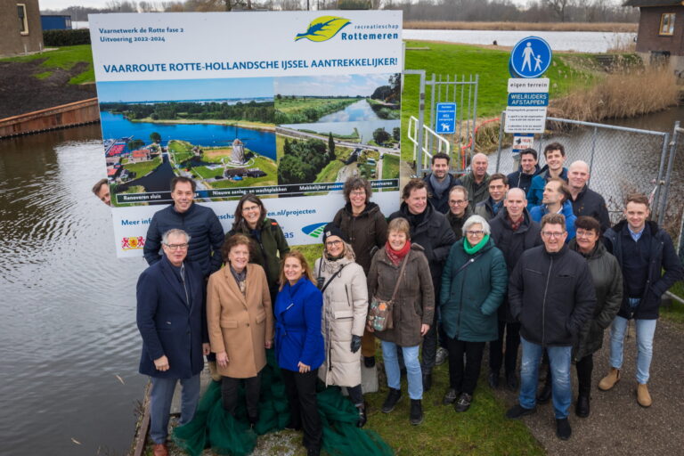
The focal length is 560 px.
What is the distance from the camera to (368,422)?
530 cm

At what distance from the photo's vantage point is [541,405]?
541cm

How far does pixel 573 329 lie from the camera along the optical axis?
4566 mm

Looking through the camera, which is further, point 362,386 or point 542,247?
point 362,386

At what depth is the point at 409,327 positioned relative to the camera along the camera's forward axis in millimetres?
4984

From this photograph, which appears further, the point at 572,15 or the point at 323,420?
the point at 572,15

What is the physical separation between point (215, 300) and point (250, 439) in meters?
1.32

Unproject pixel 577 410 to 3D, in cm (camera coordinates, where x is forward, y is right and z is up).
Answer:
(525, 222, -172)

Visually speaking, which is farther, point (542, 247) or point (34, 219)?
point (34, 219)

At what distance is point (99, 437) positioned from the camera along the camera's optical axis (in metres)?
6.44

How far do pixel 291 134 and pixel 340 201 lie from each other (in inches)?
39.6

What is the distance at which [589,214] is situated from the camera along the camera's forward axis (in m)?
5.77

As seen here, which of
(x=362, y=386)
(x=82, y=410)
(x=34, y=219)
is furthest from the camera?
(x=34, y=219)

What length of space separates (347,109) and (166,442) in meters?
3.94

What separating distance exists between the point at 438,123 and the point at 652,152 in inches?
465

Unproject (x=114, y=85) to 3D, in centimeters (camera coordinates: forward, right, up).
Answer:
(575, -235, 147)

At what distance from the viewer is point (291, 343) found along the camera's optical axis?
15.4 ft

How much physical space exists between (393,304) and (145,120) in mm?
3269

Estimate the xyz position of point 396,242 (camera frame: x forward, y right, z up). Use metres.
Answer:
(4.86, 0.48, -0.13)

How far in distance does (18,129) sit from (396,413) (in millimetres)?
26905

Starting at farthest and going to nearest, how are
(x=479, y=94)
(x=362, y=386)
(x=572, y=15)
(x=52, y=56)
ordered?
(x=572, y=15) → (x=52, y=56) → (x=479, y=94) → (x=362, y=386)

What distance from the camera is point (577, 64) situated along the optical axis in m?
37.1

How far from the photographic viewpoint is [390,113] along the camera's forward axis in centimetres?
654
